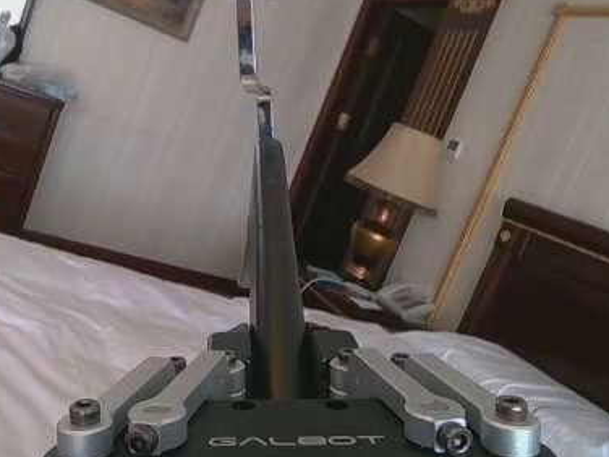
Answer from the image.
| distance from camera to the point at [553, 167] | 2.53 m |
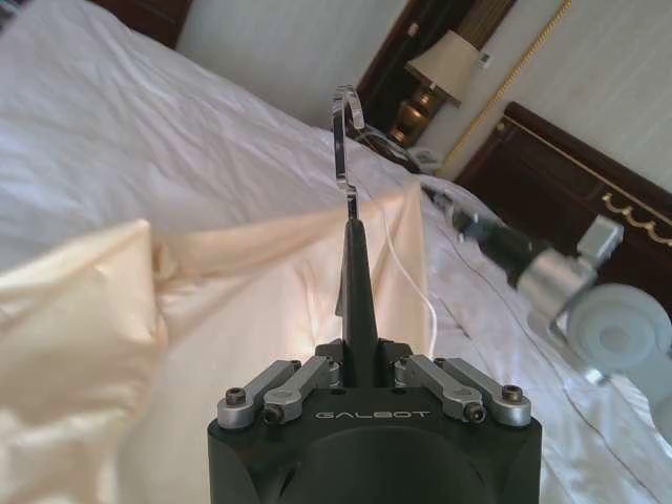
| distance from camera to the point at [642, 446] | 0.91 m |
